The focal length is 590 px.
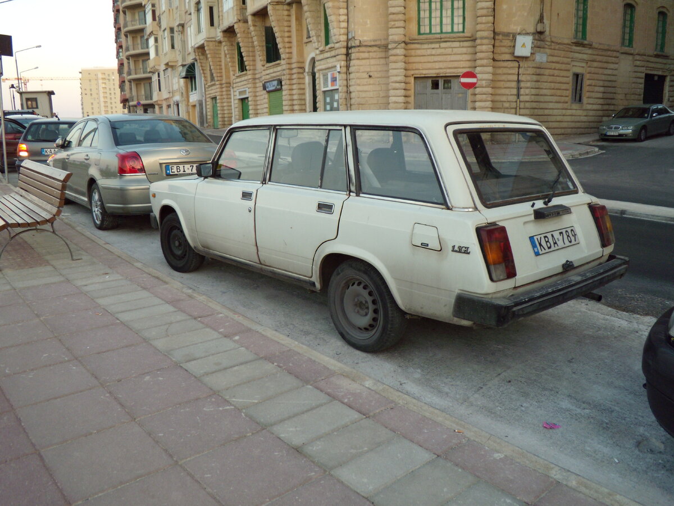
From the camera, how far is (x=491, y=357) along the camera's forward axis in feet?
14.0

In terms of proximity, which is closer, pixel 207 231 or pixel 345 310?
pixel 345 310

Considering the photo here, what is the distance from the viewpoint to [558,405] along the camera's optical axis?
3541 mm

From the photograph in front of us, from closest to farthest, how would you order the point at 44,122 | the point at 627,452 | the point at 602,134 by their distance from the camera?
the point at 627,452 → the point at 44,122 → the point at 602,134

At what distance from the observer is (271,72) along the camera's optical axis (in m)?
35.4

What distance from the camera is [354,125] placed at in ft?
14.3

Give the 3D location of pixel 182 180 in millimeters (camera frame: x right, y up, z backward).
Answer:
(-1604, 757, -6176)

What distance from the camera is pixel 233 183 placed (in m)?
5.43

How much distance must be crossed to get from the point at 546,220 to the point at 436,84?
2283 centimetres

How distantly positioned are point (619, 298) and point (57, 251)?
647 centimetres

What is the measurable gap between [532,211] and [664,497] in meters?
1.84

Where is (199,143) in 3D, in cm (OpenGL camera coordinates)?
(-205, 163, -882)

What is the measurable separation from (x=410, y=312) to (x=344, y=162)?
1.24 meters

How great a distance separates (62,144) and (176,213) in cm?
490

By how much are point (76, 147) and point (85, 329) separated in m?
5.90

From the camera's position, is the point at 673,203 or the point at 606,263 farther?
the point at 673,203

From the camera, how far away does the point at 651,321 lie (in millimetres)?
4938

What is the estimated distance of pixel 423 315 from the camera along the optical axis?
387cm

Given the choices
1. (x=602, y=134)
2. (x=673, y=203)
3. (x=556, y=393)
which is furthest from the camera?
(x=602, y=134)

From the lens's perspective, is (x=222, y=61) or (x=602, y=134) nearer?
(x=602, y=134)

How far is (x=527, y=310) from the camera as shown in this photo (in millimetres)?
3611

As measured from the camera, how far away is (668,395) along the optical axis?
264 centimetres

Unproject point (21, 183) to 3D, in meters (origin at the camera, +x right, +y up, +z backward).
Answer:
(-4.48, 0.99, -8.43)
